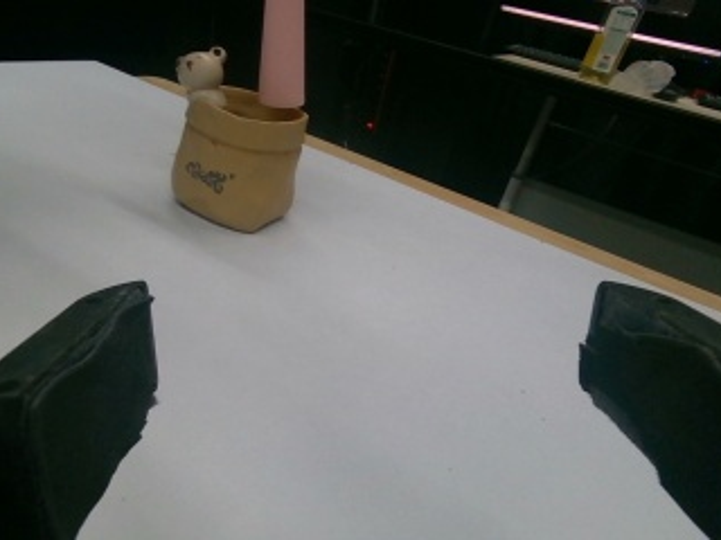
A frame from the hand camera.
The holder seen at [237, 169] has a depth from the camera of 30cm.
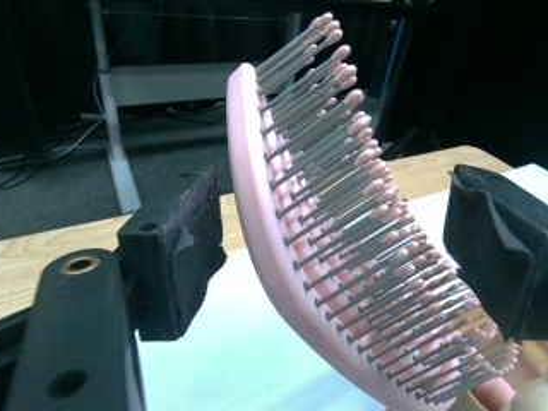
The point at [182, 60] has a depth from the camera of 163cm.
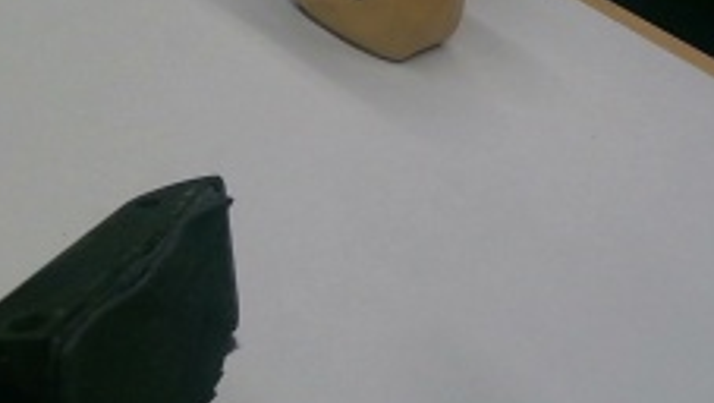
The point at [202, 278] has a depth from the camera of 8cm.
